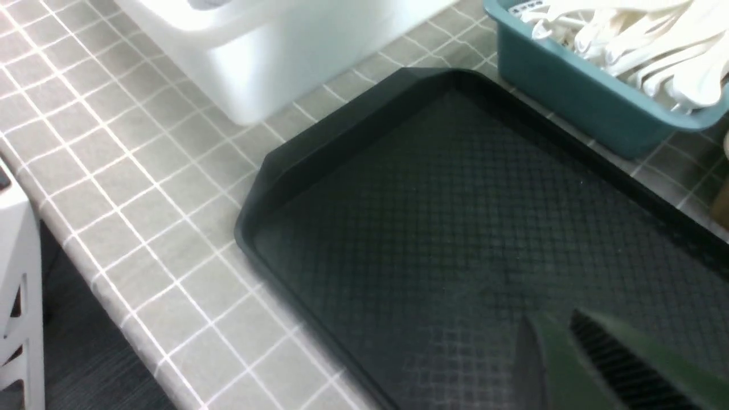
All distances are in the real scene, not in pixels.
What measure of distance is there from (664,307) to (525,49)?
256mm

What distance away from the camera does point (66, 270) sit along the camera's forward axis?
4.185 ft

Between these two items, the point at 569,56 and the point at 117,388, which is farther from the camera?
the point at 117,388

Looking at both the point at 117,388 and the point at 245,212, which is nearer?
the point at 245,212

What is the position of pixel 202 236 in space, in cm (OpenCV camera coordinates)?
(-15.0, 1.9, 45.1)

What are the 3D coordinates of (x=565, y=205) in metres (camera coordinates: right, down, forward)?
(0.174, -0.008, 0.474)

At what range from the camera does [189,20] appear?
0.376m

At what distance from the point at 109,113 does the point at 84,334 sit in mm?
876

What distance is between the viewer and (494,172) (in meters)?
0.492

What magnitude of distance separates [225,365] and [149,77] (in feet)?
1.073

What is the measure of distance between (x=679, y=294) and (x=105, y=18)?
0.655 m

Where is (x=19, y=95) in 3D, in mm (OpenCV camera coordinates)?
(-365, -122, 530)

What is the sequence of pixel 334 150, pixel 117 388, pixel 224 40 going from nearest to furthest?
pixel 224 40 < pixel 334 150 < pixel 117 388

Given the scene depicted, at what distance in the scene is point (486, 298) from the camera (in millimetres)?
424

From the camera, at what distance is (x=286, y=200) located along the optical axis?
0.466 metres

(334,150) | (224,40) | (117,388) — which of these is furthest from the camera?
(117,388)

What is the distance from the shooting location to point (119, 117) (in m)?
0.518

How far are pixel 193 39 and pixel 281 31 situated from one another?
0.082 m

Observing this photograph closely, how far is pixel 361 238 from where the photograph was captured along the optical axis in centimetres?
45.1

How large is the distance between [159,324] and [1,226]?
7.36 inches

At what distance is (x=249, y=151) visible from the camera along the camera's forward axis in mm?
500

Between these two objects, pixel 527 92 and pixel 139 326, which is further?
pixel 527 92

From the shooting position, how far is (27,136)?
50.2cm
